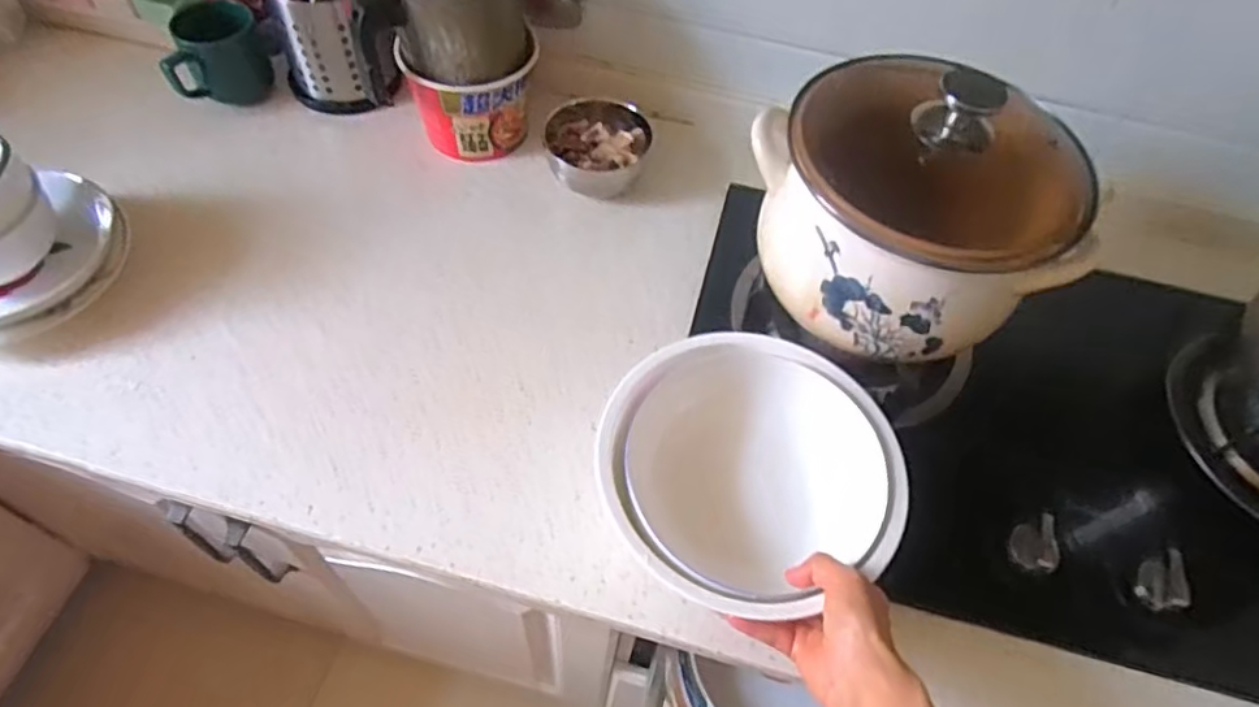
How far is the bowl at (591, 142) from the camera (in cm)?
81.7
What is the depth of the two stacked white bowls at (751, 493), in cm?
57.1
